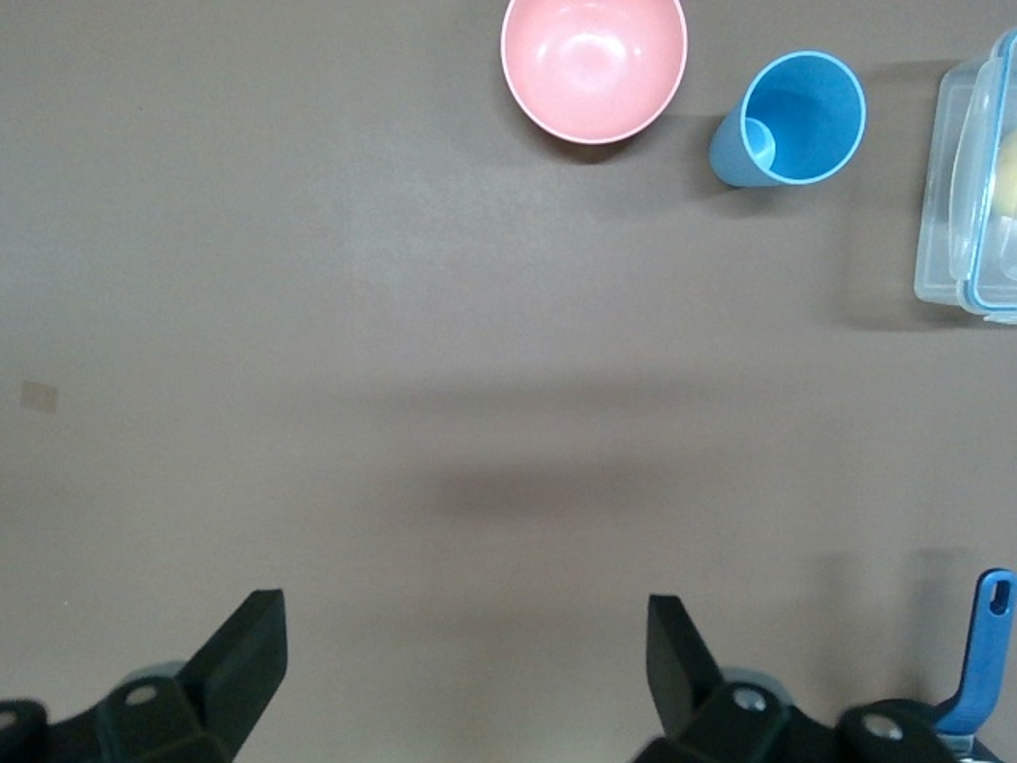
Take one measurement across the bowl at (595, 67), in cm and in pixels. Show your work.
Physical size ≈ 12.9 cm
Opposite edges: (504, 72), (682, 72)
Size in the image = 682 - 504 = 178 px
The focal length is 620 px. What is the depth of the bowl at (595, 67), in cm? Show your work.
Depth = focal length × physical size / size in the image = 620 × 12.9 / 178 = 44.9 cm
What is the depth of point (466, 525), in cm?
55.3
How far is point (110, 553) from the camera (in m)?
0.55
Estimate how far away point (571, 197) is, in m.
0.51
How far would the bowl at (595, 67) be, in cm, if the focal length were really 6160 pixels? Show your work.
Depth = focal length × physical size / size in the image = 6160 × 12.9 / 178 = 446.4 cm
